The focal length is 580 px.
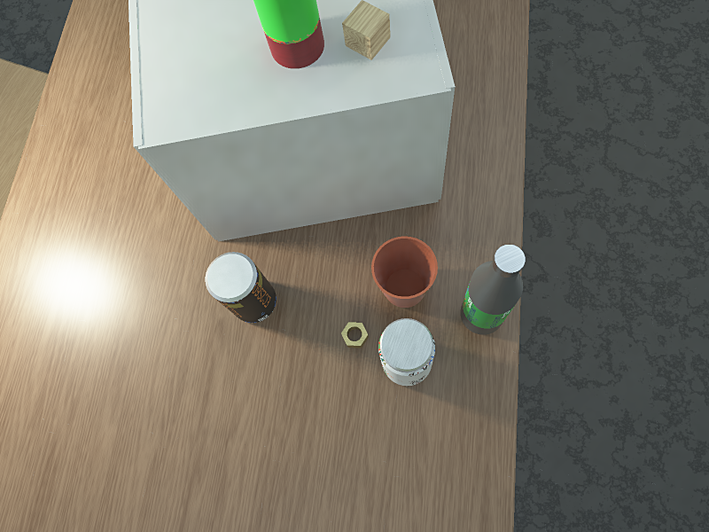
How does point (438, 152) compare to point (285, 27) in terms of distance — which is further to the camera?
point (438, 152)

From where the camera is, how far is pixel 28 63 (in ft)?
6.795

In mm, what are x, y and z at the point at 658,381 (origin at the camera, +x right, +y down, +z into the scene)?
(808, 308, 1543)

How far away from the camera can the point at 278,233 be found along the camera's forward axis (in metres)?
0.868

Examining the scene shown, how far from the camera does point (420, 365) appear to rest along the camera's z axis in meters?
0.666

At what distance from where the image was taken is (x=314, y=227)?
0.866 meters

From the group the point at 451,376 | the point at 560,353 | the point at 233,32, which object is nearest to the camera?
the point at 233,32

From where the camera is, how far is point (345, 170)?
2.387 ft

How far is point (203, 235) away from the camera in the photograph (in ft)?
2.880

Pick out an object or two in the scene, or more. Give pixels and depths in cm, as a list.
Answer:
- block (366, 29): 59.3 cm
- nut (351, 327): 79.7 cm
- can (240, 287): 71.6 cm
- cup (404, 270): 82.8 cm

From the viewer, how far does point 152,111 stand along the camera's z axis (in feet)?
2.057

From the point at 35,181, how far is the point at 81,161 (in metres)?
0.079

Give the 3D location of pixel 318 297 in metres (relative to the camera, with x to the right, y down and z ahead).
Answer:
(-0.051, 0.045, 0.831)

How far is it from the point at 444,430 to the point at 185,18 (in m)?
0.595

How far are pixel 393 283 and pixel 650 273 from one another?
112.7 cm

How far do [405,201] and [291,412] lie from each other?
0.338 m

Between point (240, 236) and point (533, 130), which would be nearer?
point (240, 236)

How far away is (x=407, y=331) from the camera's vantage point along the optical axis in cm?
68.0
